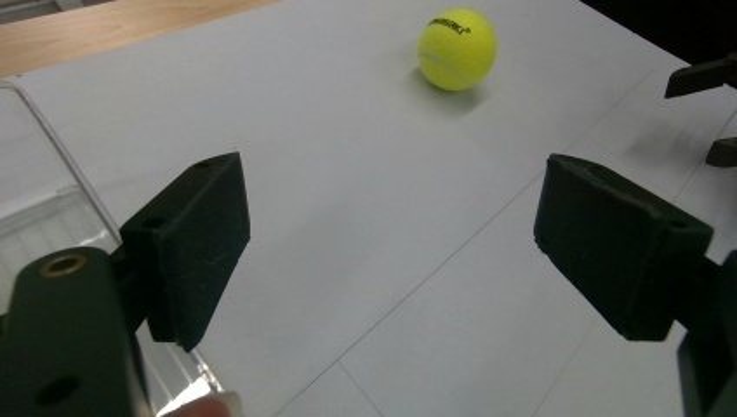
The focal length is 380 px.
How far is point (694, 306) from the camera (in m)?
0.068
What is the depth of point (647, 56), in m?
0.460
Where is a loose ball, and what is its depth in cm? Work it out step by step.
Location: (456, 49)
Endpoints: (418, 49), (496, 49)
Size in the image = 496 - 418 = 78 px
Real size ~ 6.4 cm
Depth = focal length * real size / size in the image = 380 * 6.4 / 78 = 31.2 cm
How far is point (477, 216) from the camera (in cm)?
27.4
